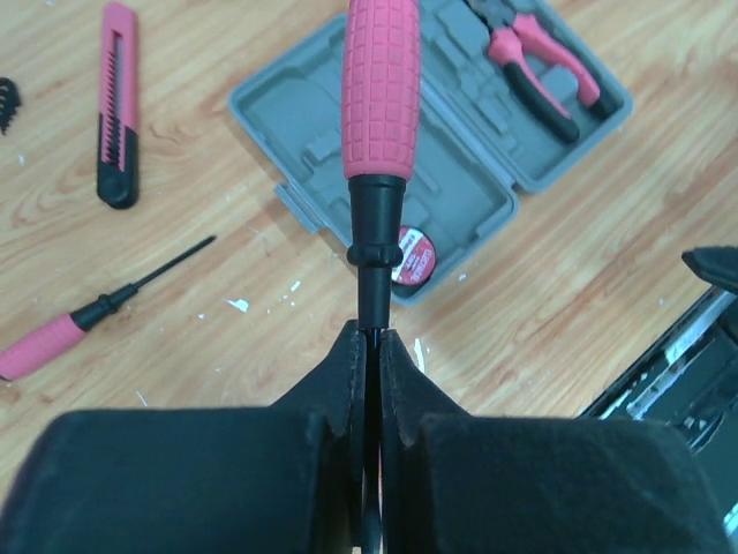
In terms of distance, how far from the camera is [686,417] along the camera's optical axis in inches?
13.61

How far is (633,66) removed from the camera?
38.3cm

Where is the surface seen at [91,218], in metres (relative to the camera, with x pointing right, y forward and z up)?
(-0.206, 0.323, 0.045)

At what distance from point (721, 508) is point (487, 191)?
29.6 cm

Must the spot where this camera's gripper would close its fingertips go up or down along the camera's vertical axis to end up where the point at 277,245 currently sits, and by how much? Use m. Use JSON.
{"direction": "up", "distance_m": 0.045}

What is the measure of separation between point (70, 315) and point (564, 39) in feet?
1.370

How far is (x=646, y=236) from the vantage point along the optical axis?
0.363 metres

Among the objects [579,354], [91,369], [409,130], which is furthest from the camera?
[579,354]

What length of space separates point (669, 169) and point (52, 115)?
48.9 cm

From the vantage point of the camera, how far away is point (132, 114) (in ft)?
1.065

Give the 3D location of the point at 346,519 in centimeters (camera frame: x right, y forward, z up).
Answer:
(-0.4, 6.2, -3.3)

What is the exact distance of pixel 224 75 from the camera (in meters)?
0.347

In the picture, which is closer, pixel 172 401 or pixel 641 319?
pixel 172 401

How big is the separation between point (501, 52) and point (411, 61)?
10.86 inches

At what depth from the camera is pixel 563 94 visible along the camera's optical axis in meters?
0.350

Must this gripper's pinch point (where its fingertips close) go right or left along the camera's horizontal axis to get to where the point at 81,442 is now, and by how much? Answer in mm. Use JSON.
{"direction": "left", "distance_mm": 21}

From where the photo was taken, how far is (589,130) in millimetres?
357

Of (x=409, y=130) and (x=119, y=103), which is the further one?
(x=119, y=103)

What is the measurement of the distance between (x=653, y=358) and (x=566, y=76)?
0.232 meters

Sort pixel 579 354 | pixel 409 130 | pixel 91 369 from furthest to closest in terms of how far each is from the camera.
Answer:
1. pixel 579 354
2. pixel 91 369
3. pixel 409 130

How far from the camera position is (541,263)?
0.351m

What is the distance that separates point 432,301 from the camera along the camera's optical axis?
33.9 centimetres

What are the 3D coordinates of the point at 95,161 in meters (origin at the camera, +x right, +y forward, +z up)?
(-0.207, 0.328, 0.088)

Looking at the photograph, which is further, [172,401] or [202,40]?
[202,40]

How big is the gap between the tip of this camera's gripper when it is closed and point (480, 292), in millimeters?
210

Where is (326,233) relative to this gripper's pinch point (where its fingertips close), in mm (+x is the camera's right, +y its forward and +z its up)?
(-36, 189, 54)

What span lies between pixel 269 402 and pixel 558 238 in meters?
0.253
